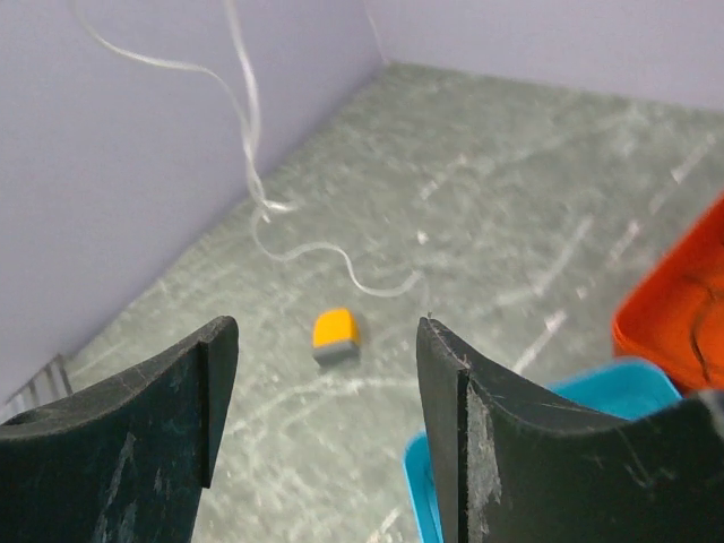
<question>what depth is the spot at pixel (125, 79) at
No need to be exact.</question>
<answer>Somewhere near 61 centimeters.</answer>
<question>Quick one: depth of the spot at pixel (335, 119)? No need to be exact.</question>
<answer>79 centimeters or so.</answer>
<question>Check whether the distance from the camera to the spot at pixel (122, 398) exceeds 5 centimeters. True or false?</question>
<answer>True</answer>
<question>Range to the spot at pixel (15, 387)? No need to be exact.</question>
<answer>Roughly 67 centimeters from the viewpoint.</answer>
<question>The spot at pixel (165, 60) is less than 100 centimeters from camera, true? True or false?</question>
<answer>True</answer>
